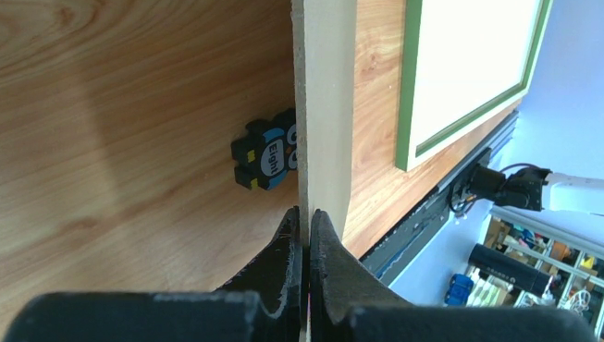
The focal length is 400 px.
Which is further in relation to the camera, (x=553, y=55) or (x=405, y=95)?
(x=553, y=55)

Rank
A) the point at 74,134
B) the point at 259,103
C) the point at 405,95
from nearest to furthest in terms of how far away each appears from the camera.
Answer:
the point at 74,134 < the point at 259,103 < the point at 405,95

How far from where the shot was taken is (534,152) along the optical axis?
3.390ft

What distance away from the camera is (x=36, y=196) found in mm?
209

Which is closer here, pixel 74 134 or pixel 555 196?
pixel 74 134

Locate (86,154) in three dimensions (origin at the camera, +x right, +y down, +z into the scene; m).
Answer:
(-0.119, -0.009, 0.221)

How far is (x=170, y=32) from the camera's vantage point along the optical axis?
0.767 ft

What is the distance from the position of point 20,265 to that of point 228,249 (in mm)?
153

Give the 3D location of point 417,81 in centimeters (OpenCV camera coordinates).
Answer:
(13.4, -10.3, 45.9)

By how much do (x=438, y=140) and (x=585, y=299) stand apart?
4.868 m

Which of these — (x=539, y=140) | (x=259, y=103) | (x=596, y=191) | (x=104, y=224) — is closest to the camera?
(x=104, y=224)

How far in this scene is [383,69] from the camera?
0.428 m

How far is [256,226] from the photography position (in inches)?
14.10

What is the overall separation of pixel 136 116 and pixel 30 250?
9.2 centimetres

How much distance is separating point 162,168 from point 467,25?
466 millimetres

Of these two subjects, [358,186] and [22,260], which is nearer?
[22,260]

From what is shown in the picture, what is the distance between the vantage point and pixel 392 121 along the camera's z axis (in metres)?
0.486

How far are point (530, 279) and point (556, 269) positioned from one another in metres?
4.127

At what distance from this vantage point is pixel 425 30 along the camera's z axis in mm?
452

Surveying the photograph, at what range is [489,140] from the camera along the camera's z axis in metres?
0.872

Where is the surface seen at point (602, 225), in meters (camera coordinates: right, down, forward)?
(0.753, 0.138, 0.975)

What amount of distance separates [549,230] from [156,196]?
44.54 inches

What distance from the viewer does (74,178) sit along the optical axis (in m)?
0.221
